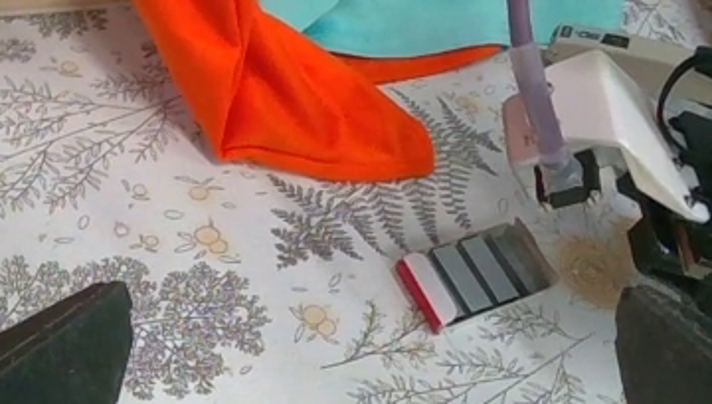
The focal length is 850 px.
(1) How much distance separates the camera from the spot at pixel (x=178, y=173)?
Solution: ~40.0 centimeters.
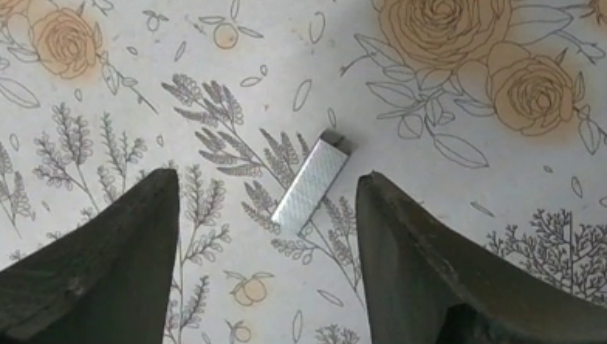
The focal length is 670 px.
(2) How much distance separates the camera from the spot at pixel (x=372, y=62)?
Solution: ~23.2 centimeters.
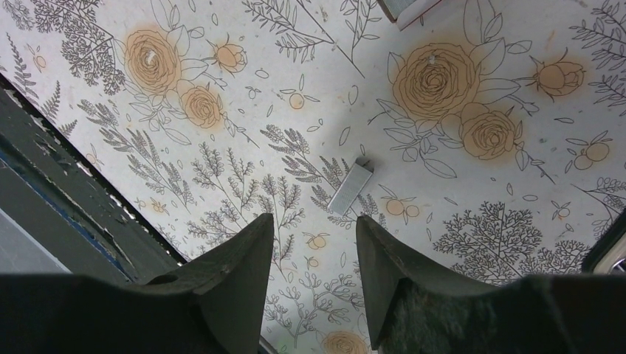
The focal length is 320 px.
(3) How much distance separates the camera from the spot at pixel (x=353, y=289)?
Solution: ~23.8 centimeters.
